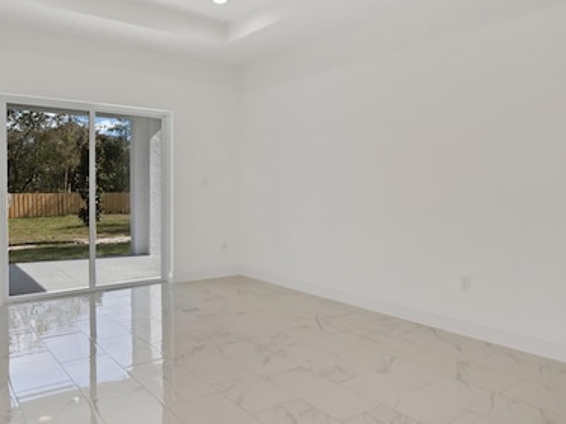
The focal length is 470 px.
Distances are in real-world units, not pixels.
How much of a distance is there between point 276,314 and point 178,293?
4.33 feet

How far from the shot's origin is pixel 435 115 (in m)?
4.13

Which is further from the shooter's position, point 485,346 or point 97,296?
point 97,296

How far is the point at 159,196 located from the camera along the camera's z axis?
18.7 feet

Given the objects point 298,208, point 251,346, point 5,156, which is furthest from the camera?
point 298,208

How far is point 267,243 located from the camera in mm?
5865

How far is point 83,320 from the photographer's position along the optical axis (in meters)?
4.07

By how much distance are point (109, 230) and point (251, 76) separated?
8.51ft

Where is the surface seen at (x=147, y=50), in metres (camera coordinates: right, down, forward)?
(-1.56, -1.85, 5.24)

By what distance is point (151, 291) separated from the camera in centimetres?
521

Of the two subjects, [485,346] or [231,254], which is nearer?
[485,346]

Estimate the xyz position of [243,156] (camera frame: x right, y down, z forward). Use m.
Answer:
(-0.53, -0.73, 6.15)

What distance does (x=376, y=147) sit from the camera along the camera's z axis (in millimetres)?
4618

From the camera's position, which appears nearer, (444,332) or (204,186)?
(444,332)

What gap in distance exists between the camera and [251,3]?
4468 millimetres

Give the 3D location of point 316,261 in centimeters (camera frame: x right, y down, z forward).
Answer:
(35, 54, 527)

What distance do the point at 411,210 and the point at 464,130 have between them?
83 centimetres

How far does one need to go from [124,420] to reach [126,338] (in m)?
1.32

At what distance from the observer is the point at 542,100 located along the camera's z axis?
345 cm

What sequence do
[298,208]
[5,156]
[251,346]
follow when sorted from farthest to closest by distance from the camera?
[298,208] > [5,156] > [251,346]

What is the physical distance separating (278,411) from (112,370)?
117 centimetres

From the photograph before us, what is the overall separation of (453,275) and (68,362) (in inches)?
120

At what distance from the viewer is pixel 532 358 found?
3488mm
